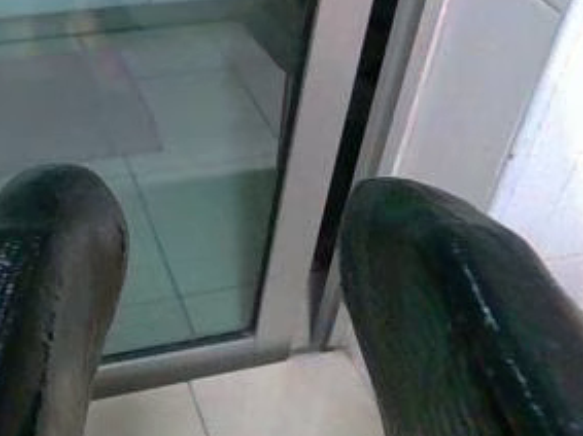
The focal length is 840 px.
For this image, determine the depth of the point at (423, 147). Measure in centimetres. 80.7 centimeters
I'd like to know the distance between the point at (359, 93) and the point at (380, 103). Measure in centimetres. 2.3 centimeters
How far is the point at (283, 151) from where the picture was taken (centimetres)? 86.2 centimeters
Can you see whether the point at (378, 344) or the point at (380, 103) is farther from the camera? The point at (380, 103)
